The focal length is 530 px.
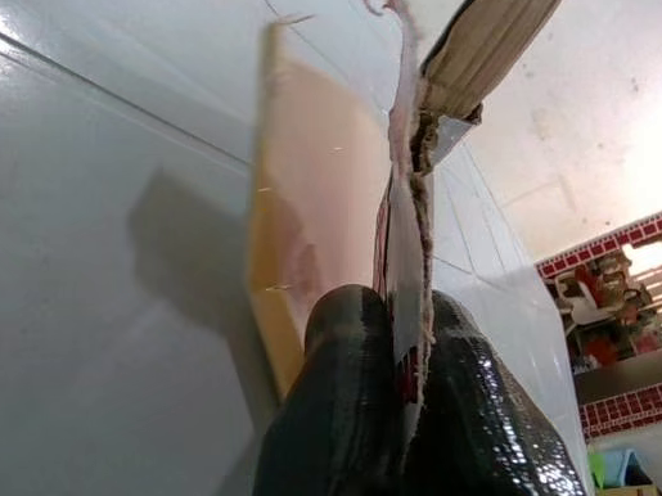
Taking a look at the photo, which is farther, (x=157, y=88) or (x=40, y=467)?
(x=157, y=88)

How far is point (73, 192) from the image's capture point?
106 millimetres

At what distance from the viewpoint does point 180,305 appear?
0.11 metres

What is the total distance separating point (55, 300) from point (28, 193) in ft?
0.07

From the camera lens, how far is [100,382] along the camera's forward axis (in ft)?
0.30

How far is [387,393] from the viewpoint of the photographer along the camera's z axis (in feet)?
0.22

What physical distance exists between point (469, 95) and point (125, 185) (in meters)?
0.08

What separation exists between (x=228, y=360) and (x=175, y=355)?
0.046 ft

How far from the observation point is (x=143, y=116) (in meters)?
0.14

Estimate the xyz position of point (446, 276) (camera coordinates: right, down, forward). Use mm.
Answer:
(60, 15, 269)

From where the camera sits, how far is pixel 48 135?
0.11m

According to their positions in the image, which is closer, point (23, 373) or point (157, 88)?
point (23, 373)

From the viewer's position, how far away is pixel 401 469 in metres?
0.06

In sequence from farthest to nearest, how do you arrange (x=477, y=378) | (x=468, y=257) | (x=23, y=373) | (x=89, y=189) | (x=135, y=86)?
(x=468, y=257) > (x=135, y=86) > (x=89, y=189) > (x=23, y=373) > (x=477, y=378)

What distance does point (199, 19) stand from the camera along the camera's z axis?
0.18m

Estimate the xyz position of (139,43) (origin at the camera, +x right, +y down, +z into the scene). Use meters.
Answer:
(-0.053, -0.057, 0.148)

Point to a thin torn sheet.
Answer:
[406,219]
